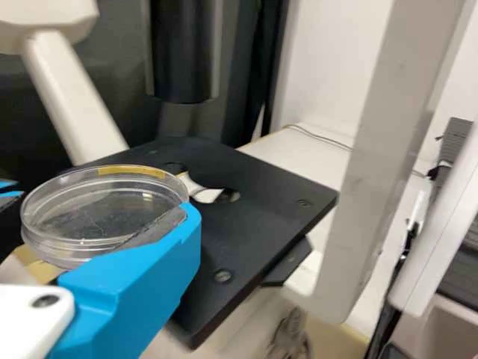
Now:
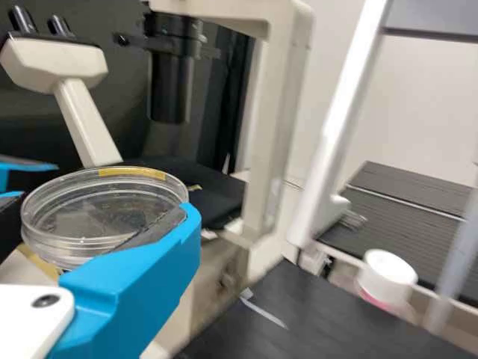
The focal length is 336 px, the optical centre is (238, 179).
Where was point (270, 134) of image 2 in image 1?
[393, 143]
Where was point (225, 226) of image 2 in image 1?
[287, 282]
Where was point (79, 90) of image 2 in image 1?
[56, 47]
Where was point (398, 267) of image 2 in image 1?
out of view
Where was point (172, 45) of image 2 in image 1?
out of view
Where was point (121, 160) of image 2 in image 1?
[124, 147]
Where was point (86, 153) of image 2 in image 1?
[73, 142]
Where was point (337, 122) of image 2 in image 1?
out of view
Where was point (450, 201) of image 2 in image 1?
out of view
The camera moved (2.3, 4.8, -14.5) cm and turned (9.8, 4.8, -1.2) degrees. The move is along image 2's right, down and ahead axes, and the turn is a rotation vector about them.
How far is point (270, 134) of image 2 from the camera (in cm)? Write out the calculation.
Match in image 1: (393, 143)
Lens distortion: small
Corrected for the turn = (393, 143) rotated by (-9.8, -4.8, 1.2) degrees = (360, 204)
Shift in x = 360 − 270 = 90 px
Pixels from centre = 360 − 238 = 122 px
Depth = (focal length × move right − pixels from centre × move ahead) ÷ shift = (336 × 2.3 − 122 × (-14.5)) ÷ 90 = (772.8 − (-1769)) ÷ 90 = 2541.8 ÷ 90 = 28.2 cm
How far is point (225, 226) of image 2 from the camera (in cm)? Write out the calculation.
Match in image 1: (287, 282)
Lens distortion: small
Corrected for the turn = (287, 282) rotated by (-9.8, -4.8, 1.2) degrees = (258, 349)
Shift in y = 349 − 226 = 123 px
Pixels from centre = 349 − 179 = 170 px
Depth = (focal length × move down − pixels from centre × move ahead) ÷ shift = (336 × 4.8 − 170 × (-14.5)) ÷ 123 = (1612.8 − (-2465)) ÷ 123 = 4077.8 ÷ 123 = 33.2 cm
